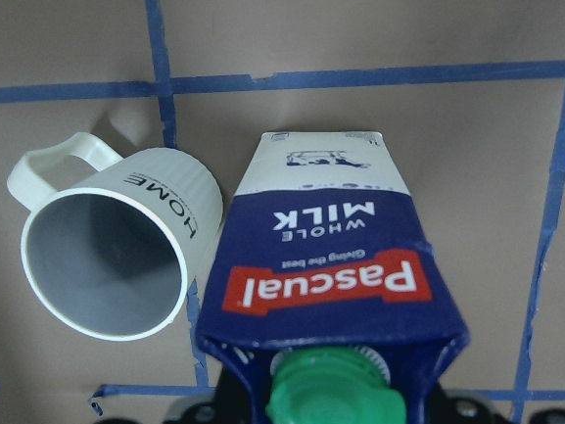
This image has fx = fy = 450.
Input: Give me the range from the camera to the surface at (x=403, y=417).
A) 122 mm B) 194 mm C) 308 mm
Output: A)
Input: Give me the range from the camera to the surface at (x=436, y=111).
A) 273 mm B) 158 mm
Output: A)
Input: Give me the range from the camera to the surface at (x=545, y=61).
A) 258 mm B) 163 mm C) 103 mm D) 65 mm
Output: A)
Input: Give me the range from the camera to the surface at (x=248, y=55).
A) 146 mm B) 269 mm
Output: B)
Input: Give me the range from the camera to the surface at (x=124, y=164).
A) 83 mm B) 144 mm C) 249 mm
Output: C)
Input: Give me the range from the camera to the surface at (x=288, y=393).
A) 65 mm B) 123 mm C) 231 mm
Output: B)
